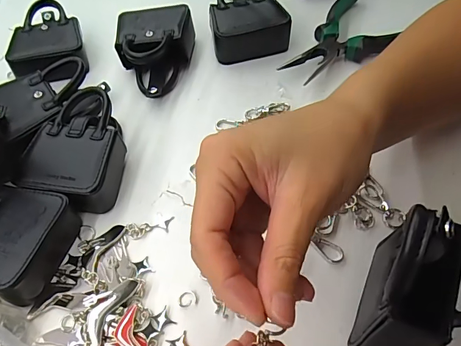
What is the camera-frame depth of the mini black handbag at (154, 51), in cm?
39.1
